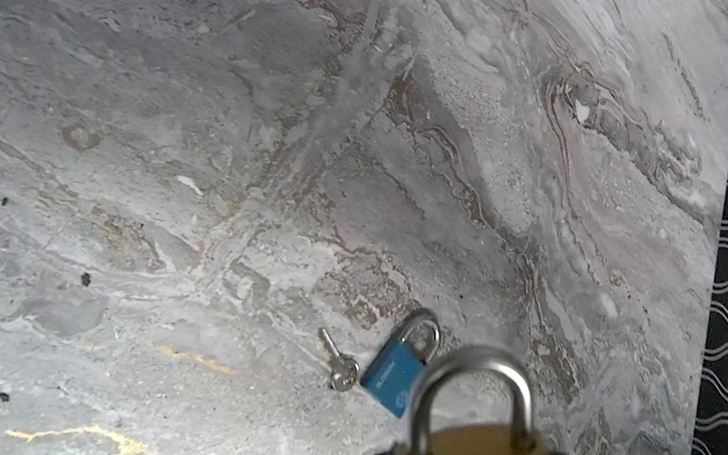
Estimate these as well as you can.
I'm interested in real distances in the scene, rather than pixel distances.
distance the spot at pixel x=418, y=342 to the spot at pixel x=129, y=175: 200 millimetres
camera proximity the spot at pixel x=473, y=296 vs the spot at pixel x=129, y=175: the spot at pixel x=129, y=175
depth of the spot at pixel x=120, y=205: 288 millimetres
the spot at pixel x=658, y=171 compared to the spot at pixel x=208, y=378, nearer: the spot at pixel x=208, y=378
